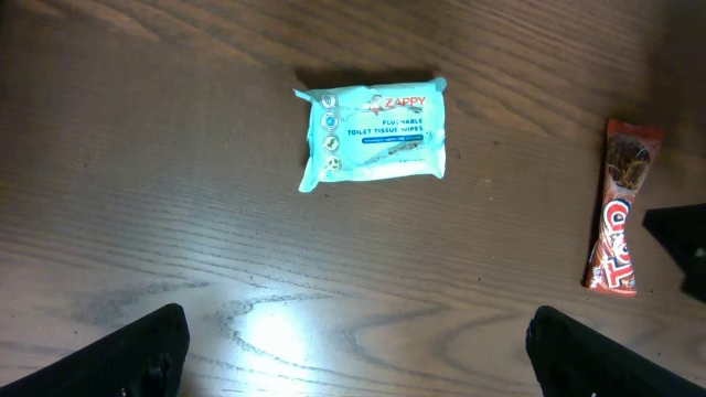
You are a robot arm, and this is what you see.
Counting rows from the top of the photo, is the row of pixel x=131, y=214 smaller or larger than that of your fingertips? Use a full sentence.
The row number is smaller for pixel x=131, y=214.

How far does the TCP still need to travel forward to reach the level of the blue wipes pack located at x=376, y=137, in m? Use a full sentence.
Counting only the direction the gripper points, the blue wipes pack located at x=376, y=137 is ahead of the jaw tips by 0.197 m.

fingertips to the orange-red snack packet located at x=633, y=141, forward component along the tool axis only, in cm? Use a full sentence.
Counting only the direction the gripper points, the orange-red snack packet located at x=633, y=141 is ahead of the jaw tips by 28.3 cm.

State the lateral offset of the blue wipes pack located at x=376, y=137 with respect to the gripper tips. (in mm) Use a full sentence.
I need to move sideways to line up with the blue wipes pack located at x=376, y=137, and the move is 17 mm right.

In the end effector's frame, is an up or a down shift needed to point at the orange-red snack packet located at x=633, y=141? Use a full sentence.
In the tool frame, pointing straight at the orange-red snack packet located at x=633, y=141 requires the gripper to move down.

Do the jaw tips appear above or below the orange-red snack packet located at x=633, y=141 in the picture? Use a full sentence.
In the picture, the jaw tips are below the orange-red snack packet located at x=633, y=141.

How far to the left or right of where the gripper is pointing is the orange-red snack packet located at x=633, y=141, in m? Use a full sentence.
Seen from the wrist camera, the orange-red snack packet located at x=633, y=141 is offset from the fingertips by 0.286 m right.

